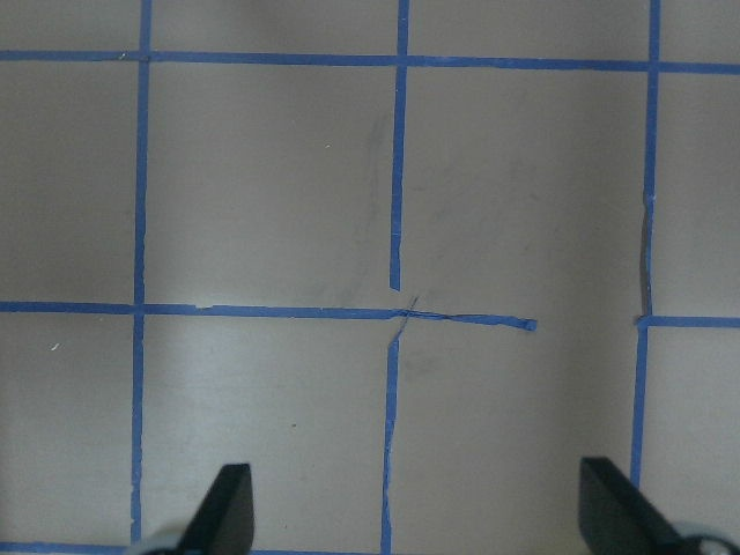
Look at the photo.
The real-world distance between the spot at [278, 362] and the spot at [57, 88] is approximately 334 mm.
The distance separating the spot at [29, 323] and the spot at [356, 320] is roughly 316 mm.
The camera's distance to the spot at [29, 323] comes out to 516 mm.
